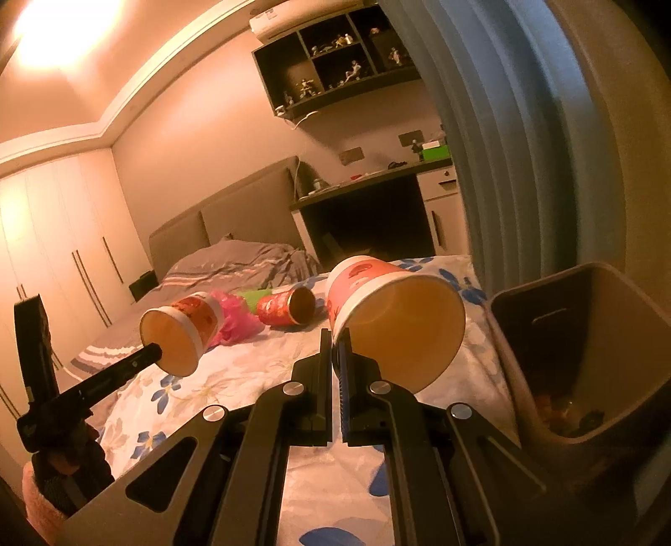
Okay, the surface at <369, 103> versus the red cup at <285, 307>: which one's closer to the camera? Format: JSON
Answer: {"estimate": "red cup at <285, 307>"}
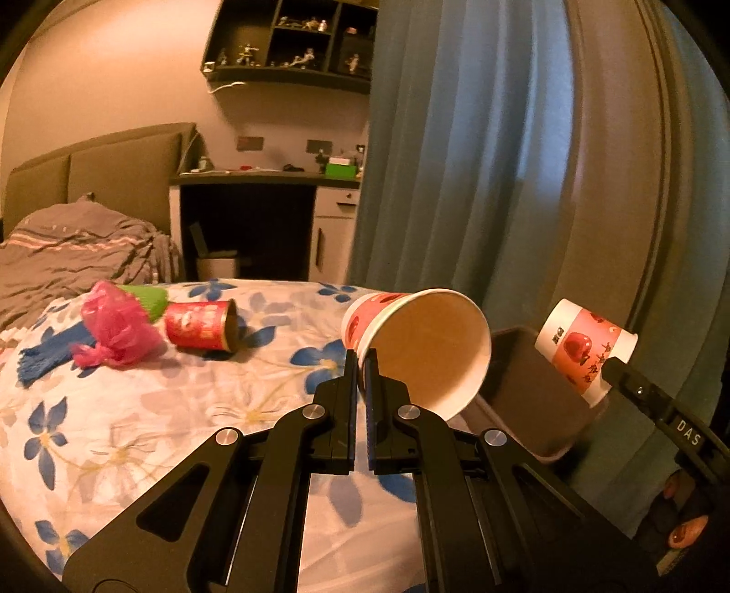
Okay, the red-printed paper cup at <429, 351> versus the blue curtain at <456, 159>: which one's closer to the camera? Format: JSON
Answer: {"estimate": "red-printed paper cup"}
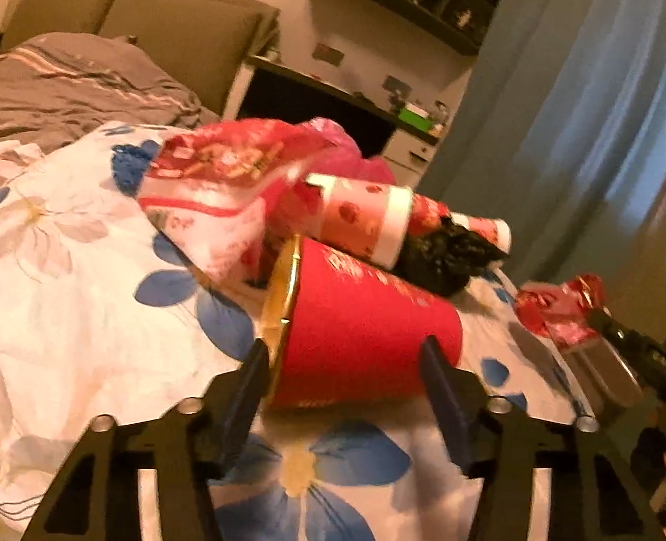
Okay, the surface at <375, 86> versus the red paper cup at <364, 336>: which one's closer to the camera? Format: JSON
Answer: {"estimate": "red paper cup at <364, 336>"}
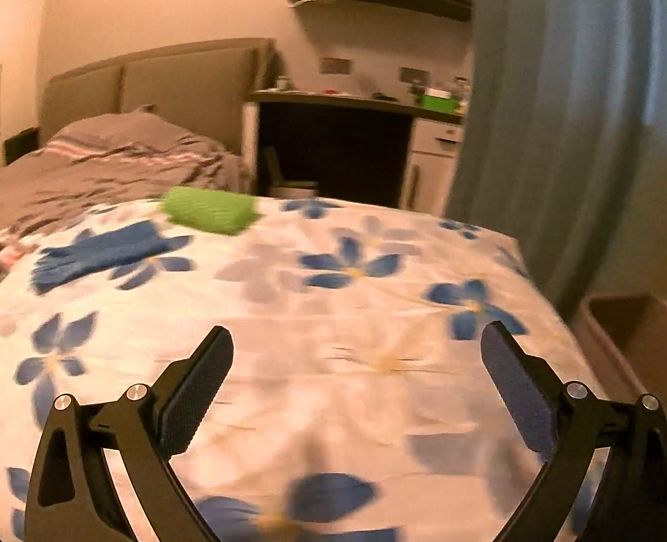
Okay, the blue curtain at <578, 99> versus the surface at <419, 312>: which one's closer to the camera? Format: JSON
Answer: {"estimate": "surface at <419, 312>"}
